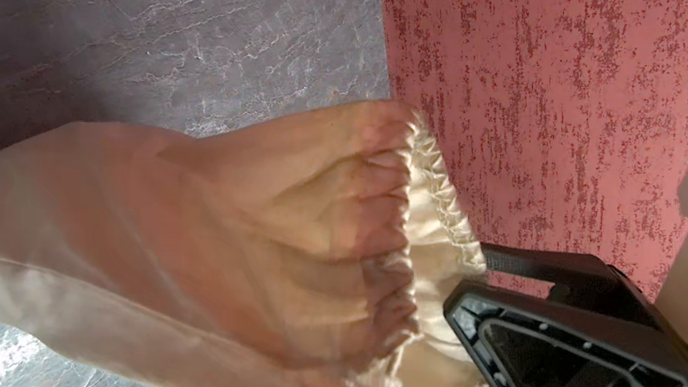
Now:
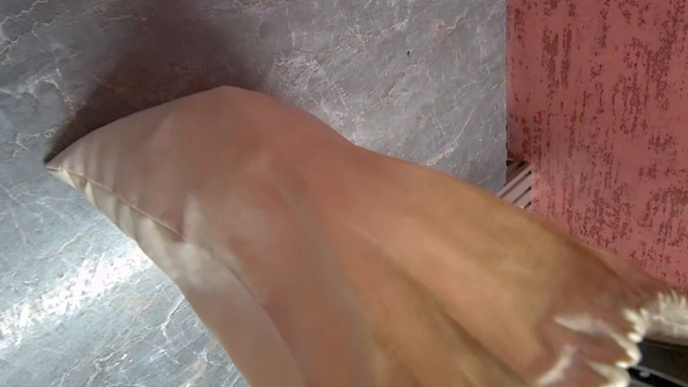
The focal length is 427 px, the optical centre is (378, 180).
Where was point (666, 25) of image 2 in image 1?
[512, 87]
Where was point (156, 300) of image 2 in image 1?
[65, 378]
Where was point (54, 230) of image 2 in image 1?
out of view
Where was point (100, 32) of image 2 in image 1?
[11, 105]
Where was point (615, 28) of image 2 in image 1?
[475, 90]
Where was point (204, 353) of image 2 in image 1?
out of view
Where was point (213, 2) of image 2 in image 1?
[126, 75]
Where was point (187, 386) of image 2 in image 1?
out of view
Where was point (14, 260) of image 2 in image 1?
out of view
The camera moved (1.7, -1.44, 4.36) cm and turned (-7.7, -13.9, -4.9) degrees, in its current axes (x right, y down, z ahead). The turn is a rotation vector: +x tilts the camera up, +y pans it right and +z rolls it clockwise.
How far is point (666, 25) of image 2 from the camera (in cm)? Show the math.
Match in image 1: (512, 87)
Lens distortion: small, but non-square pixels can throw off triangulation
Depth ≈ 50.6 cm
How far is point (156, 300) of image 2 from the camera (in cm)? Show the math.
Match in image 1: (65, 378)
Lens distortion: small, but non-square pixels can throw off triangulation
Depth ≈ 33.8 cm
